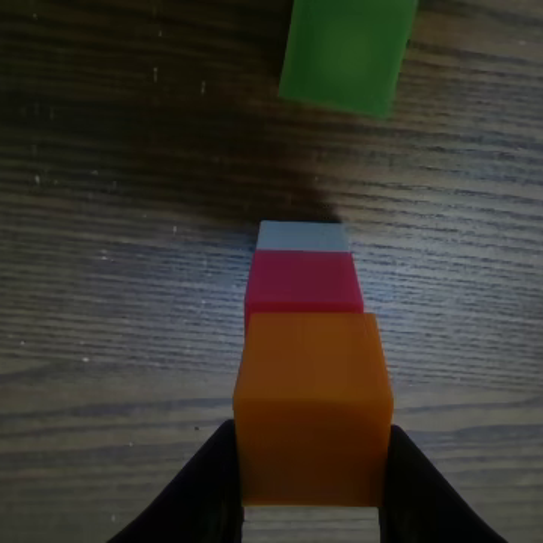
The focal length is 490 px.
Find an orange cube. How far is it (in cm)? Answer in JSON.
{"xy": [312, 392], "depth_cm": 7.9}
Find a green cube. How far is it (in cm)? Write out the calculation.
Pixel: (350, 32)
Opposite edges: (289, 39), (402, 59)
Size in pixels = √((402 - 289)² + (59 - 39)²) = 115 px
Actual size ≈ 2.4 cm
Distance from the camera = focal length × actual size / size in pixels = 490 × 2.4 / 115 = 10.2 cm
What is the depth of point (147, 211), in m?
0.15
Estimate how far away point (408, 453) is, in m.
0.08
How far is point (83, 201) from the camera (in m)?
0.14
